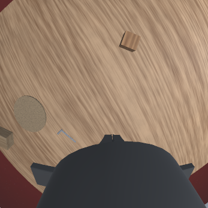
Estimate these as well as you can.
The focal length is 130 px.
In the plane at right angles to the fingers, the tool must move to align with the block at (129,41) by 0.034 meters to the right and 0.119 meters up.
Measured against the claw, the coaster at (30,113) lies left.
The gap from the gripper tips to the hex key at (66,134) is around 0.168 meters.
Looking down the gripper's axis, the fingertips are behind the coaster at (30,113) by 0.116 meters.
